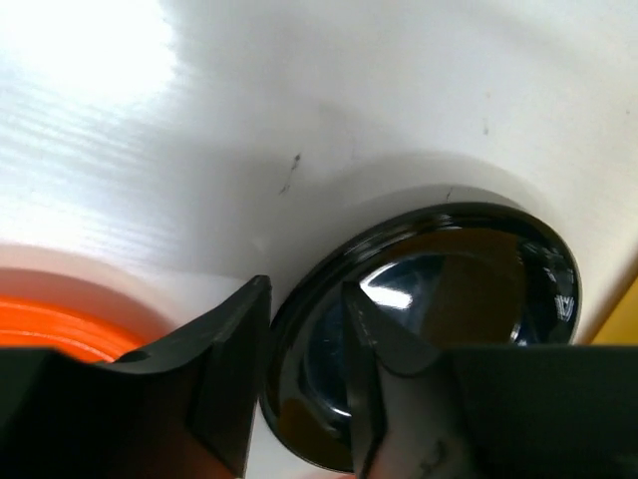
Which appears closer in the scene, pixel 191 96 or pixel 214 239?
pixel 191 96

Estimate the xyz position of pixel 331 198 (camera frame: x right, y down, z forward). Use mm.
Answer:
(5, -17, 146)

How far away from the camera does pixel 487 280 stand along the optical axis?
0.165 meters

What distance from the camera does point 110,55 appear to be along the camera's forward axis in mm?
111

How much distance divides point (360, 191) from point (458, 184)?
0.135ft

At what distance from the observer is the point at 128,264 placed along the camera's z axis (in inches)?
5.49

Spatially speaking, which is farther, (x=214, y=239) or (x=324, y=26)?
(x=214, y=239)

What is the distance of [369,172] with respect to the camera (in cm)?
14.5

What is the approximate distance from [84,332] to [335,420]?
4.51 inches

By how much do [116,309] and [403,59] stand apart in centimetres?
13.5

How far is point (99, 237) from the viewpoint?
0.435 feet

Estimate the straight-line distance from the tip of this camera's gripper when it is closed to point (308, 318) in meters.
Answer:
0.014

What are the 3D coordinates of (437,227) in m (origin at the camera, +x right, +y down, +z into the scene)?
(0.045, -0.006, 0.148)

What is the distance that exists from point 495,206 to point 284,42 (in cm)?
9.9

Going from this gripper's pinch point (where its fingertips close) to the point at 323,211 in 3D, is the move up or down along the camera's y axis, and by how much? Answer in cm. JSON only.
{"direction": "up", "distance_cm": 2.9}

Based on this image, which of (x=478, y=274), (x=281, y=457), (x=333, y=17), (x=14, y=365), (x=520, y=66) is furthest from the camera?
(x=281, y=457)

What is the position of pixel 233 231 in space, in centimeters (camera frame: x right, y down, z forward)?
(-3.1, -0.4, 14.3)

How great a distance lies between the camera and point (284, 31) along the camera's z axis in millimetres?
118

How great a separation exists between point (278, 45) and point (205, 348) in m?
0.092

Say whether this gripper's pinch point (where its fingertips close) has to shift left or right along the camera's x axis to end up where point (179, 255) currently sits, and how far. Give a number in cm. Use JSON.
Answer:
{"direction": "left", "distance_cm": 4.5}

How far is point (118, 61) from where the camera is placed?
11.2 cm

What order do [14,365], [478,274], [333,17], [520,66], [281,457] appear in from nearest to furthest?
[14,365] < [333,17] < [520,66] < [478,274] < [281,457]

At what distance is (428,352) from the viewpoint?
78 mm

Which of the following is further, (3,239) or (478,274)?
(478,274)

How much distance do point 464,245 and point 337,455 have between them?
0.119 meters

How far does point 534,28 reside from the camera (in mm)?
135

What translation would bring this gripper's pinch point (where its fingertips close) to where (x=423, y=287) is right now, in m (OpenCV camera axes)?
(0.049, 0.002, 0.011)
